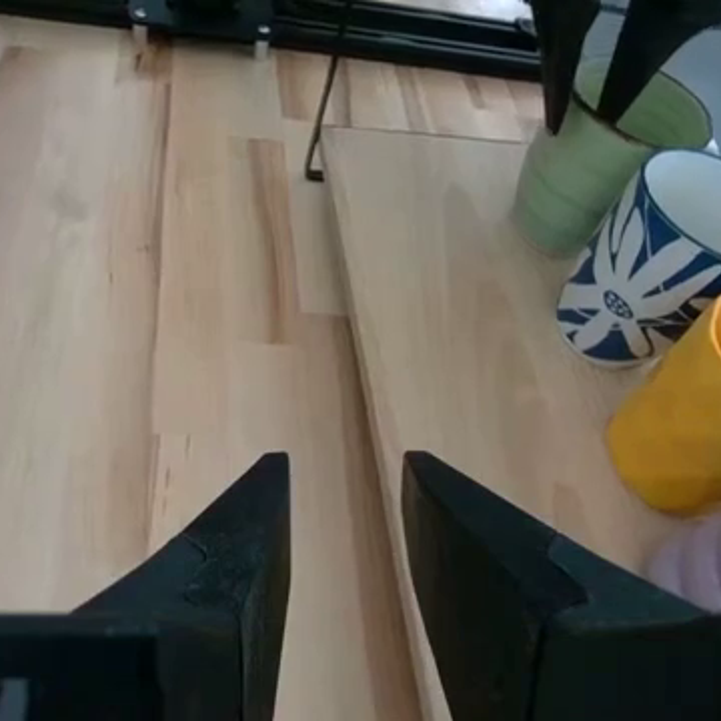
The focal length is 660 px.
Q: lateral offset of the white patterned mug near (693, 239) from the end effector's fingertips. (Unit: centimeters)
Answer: Should be 18.1 cm right.
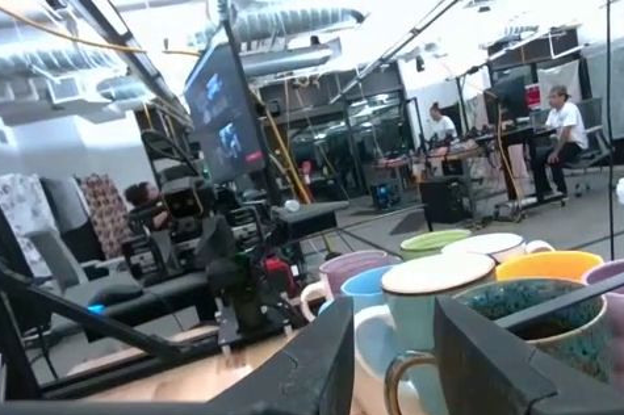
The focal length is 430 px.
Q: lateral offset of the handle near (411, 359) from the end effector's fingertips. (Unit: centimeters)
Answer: Should be 2.1 cm right.
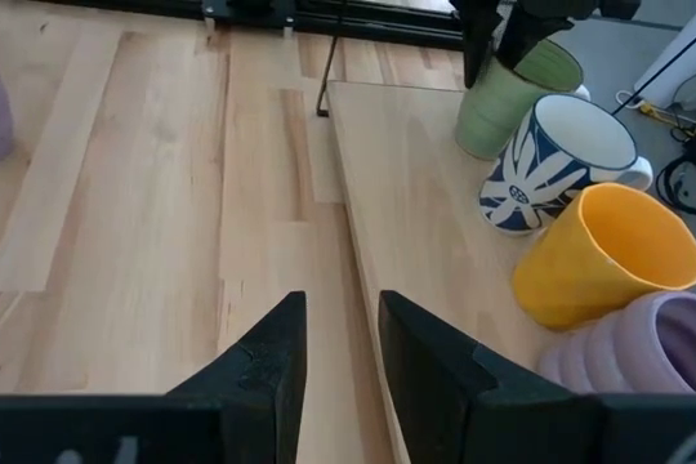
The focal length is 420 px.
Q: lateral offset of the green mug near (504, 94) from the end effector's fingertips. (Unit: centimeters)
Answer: Should be 16.3 cm right.
